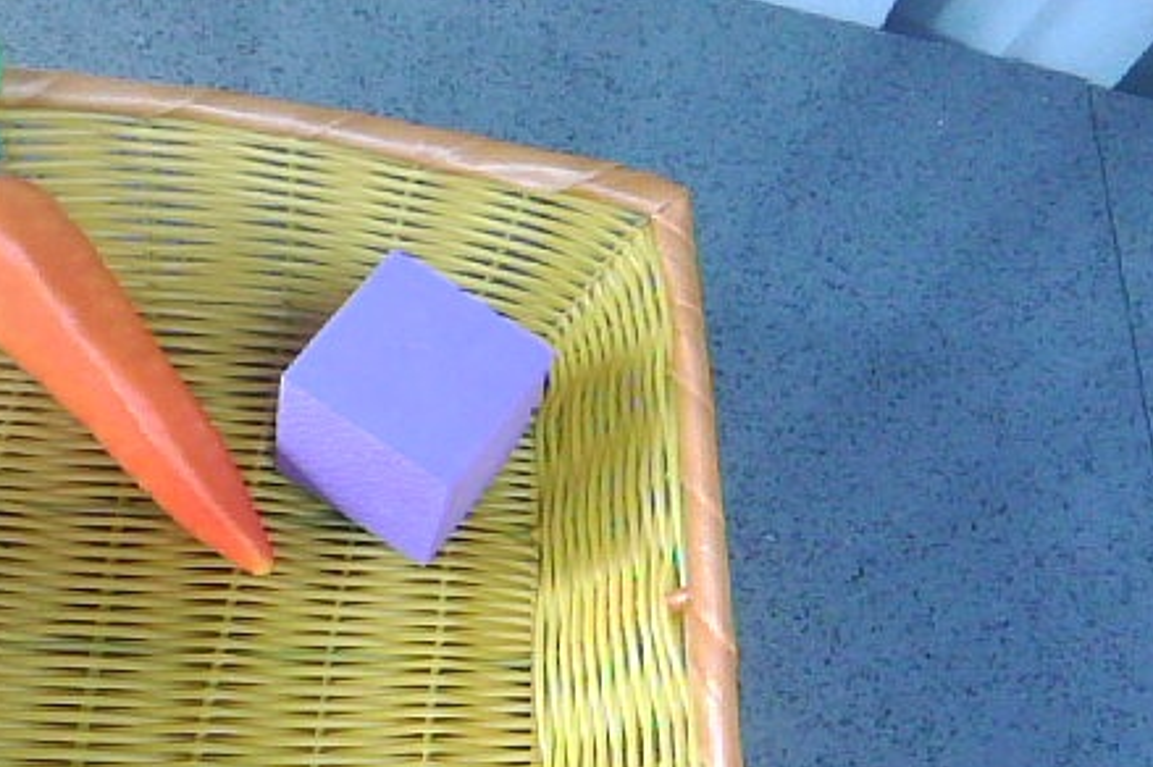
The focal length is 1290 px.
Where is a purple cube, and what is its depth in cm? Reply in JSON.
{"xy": [411, 397], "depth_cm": 37.3}
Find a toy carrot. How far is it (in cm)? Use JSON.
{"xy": [6, 253], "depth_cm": 36.5}
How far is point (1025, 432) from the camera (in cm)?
50.9
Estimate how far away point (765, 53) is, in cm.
55.9
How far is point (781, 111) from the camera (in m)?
0.55
